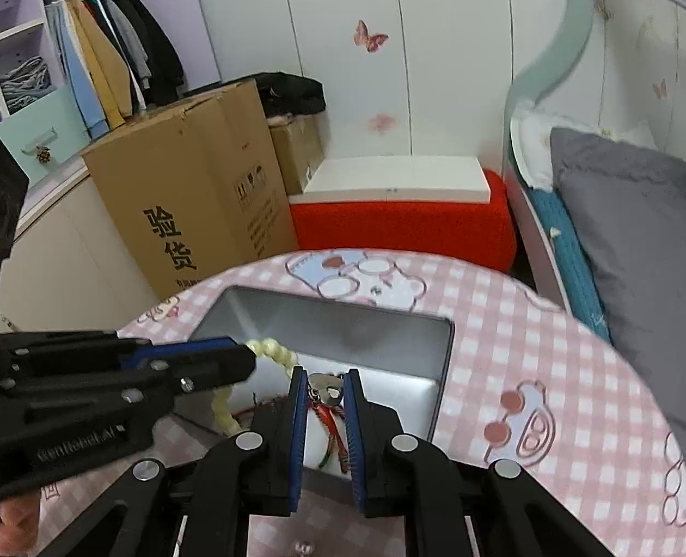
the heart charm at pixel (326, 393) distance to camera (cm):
11.9
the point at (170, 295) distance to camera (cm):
102.6
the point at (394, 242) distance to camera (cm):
112.5
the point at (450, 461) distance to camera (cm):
7.0
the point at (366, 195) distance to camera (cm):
108.7
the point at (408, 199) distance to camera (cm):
105.8
